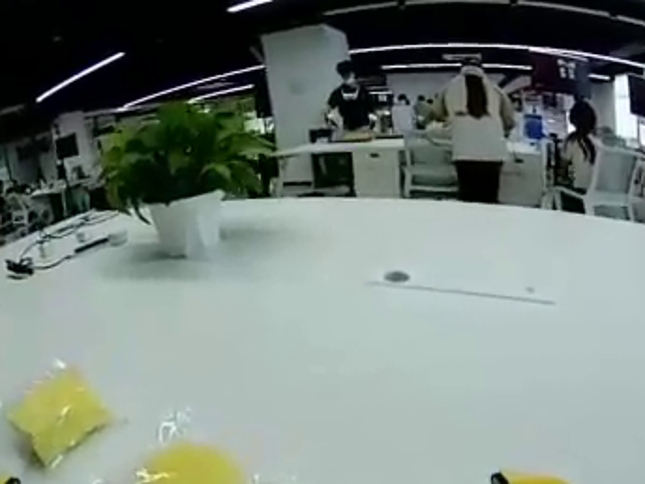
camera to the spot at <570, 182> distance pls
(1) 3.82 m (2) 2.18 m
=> 2
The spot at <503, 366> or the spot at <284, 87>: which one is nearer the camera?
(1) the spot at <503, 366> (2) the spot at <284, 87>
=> 1
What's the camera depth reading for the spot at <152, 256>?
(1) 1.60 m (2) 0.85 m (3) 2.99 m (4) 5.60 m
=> 2
